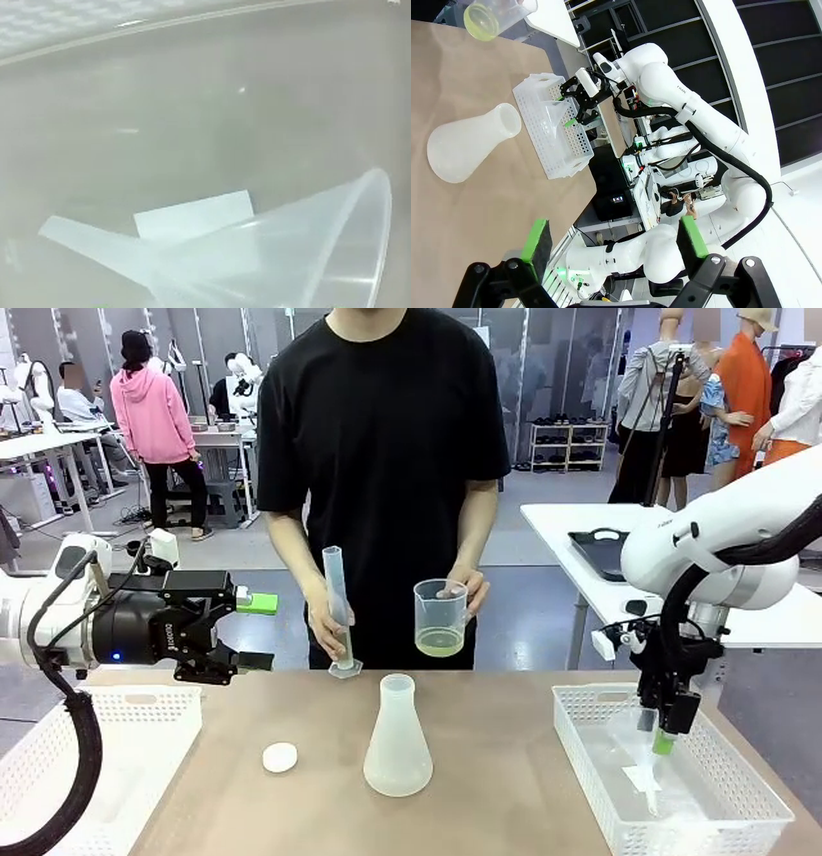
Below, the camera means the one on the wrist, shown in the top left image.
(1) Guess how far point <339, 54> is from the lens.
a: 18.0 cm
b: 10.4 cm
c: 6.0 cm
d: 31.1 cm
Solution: a
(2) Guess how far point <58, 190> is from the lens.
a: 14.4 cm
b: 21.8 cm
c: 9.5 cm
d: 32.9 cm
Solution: b
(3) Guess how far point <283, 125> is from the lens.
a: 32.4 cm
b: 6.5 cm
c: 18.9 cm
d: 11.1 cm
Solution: c
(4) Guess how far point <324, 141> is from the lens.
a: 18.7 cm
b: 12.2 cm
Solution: a
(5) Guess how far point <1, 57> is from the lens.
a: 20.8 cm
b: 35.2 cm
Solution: a
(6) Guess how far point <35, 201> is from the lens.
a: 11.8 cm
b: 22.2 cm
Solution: b
